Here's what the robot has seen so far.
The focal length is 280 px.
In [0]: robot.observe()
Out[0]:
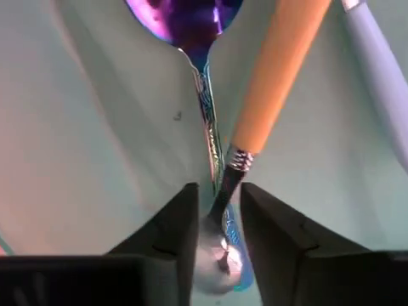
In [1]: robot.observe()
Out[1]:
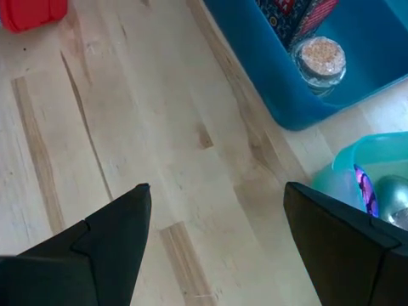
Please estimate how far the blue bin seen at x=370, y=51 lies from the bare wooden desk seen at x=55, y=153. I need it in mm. 289 millimeters.
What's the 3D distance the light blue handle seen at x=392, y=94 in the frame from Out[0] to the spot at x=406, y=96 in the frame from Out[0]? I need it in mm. 7 millimeters.
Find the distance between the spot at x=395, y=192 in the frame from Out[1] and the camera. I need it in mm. 209 millimeters.
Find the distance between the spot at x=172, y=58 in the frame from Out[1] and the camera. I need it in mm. 237 millimeters.
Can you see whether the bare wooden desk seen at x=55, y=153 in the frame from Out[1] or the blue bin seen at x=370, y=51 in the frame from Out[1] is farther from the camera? The blue bin.
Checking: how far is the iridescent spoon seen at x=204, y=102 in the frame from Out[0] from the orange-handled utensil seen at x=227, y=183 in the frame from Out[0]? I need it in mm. 36 millimeters.
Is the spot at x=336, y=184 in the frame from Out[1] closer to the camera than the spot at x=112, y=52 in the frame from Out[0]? Nope.
